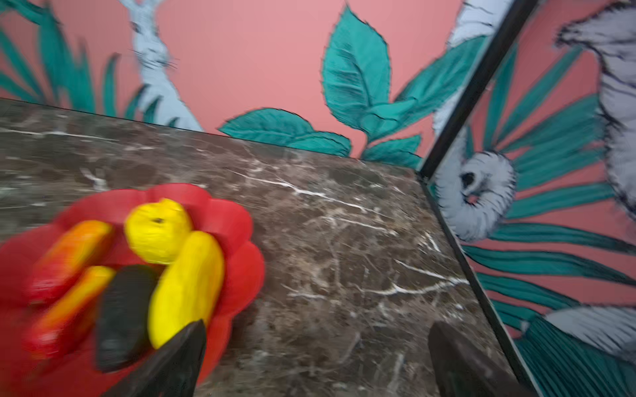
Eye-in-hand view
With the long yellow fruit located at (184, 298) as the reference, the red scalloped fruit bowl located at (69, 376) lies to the left in the picture.
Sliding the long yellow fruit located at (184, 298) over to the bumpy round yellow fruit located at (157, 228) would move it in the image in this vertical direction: up.
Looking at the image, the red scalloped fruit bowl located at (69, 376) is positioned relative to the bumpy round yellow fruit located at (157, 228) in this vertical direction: down.
